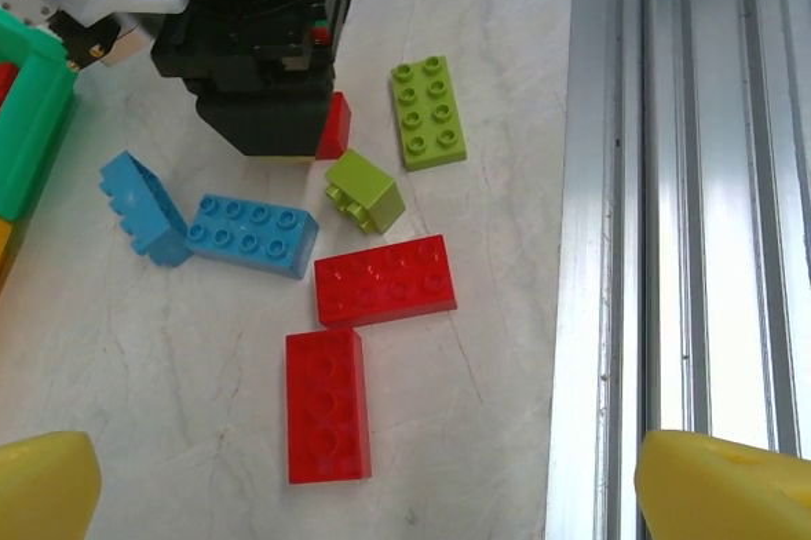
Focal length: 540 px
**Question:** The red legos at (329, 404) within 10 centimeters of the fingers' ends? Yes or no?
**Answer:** no

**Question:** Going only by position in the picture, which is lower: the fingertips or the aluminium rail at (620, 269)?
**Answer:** the fingertips

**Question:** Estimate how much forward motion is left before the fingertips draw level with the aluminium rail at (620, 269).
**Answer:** 15.4 centimeters

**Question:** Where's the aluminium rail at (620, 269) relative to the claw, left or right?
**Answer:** right

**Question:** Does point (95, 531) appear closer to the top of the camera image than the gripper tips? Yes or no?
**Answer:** no

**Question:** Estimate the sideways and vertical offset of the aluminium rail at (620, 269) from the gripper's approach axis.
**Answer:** right: 11.9 centimeters / down: 4.2 centimeters

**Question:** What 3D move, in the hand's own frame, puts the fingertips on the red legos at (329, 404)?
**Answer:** left: 1.5 centimeters / down: 8.8 centimeters / forward: 11.4 centimeters

